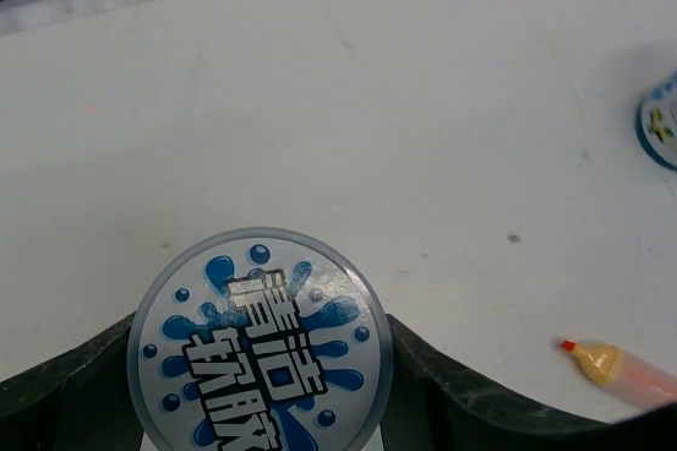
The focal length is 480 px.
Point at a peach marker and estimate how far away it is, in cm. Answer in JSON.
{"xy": [622, 369], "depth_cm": 25.5}
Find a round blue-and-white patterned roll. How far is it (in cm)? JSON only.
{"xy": [262, 359], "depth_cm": 11.0}
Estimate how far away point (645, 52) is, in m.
0.30
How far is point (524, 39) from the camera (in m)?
0.30
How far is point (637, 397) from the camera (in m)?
0.26
